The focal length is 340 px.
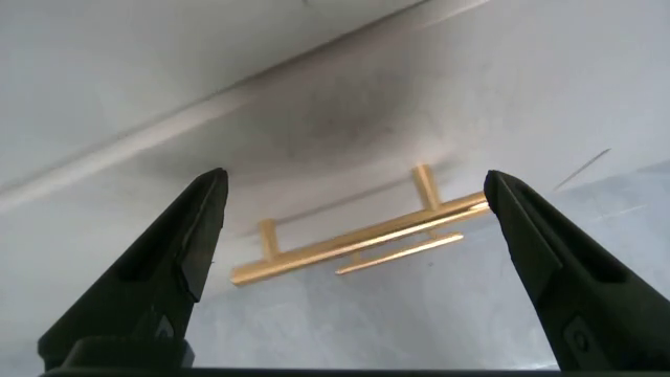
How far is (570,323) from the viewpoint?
8.2 cm
